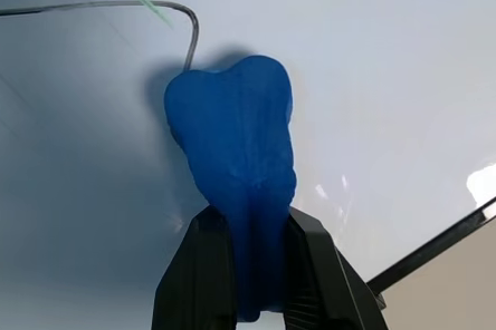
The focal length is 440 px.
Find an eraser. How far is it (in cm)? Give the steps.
Pixel: (231, 154)
Opposite edges: (221, 70), (278, 306)
Span in pixels = sqrt((278 - 221)^2 + (306 - 70)^2) = 243 px
True span ≈ 7.0 cm
Distance = focal length * true span / span in pixels = 440 * 7.0 / 243 = 12.7 cm
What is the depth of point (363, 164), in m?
0.168
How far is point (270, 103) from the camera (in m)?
0.129
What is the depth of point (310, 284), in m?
0.100
